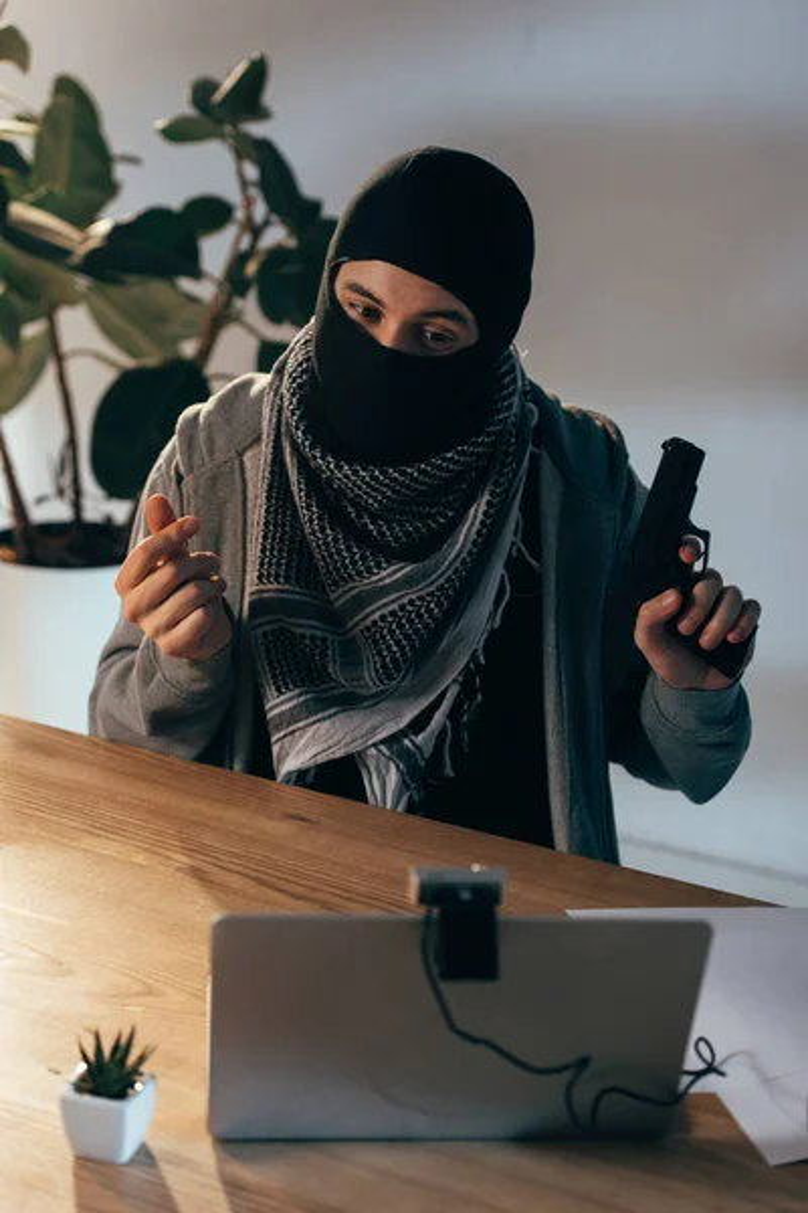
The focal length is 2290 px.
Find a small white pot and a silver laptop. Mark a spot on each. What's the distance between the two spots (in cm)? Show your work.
Small white pot: pixel (108, 1123), depth ≈ 159.5 cm
Silver laptop: pixel (402, 1052), depth ≈ 163.1 cm
Offset across the image ≈ 21.0 cm
Depth offset = 163.1 - 159.5 = 3.6 cm
Straight-line distance = √(offset across the image² + depth offset²) = √(21.0² + 3.6²) = 21.3 cm
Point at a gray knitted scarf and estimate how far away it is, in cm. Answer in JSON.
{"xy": [378, 585], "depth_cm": 247.3}
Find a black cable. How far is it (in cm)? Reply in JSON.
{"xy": [558, 1068], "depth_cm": 164.3}
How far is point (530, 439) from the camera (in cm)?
251.8
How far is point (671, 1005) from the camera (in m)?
1.623
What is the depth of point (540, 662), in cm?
249.8
